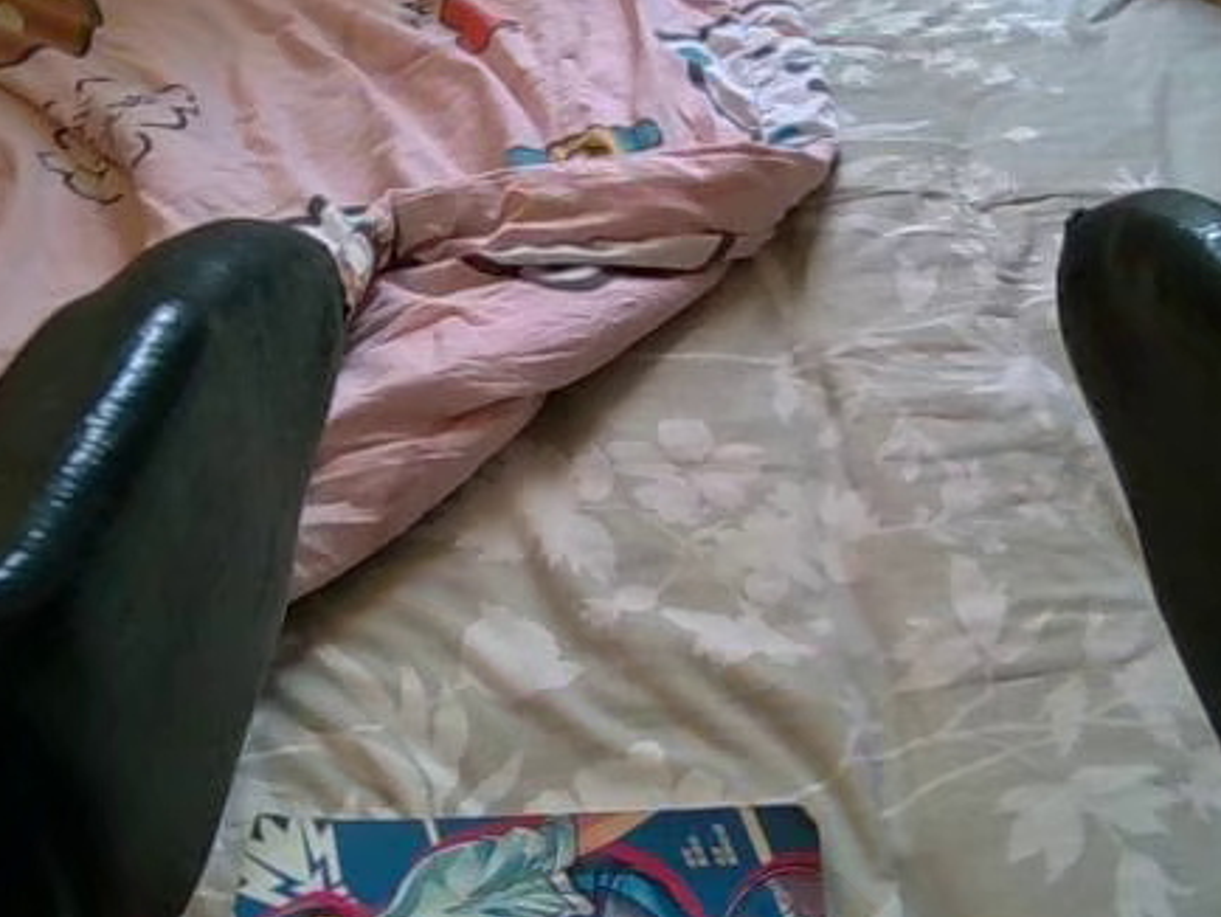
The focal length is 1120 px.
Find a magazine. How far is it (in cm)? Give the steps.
Location: (541, 881)
Opposite edges: (233, 899), (824, 886)
Apparent size = sqrt((824 - 233)^2 + (899 - 886)^2) = 591 px
Physical size: about 15.2 cm
Depth = focal length * physical size / apparent size = 1120 * 15.2 / 591 = 28.8 cm
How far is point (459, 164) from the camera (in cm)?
51.1
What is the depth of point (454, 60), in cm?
55.2
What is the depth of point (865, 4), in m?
0.666
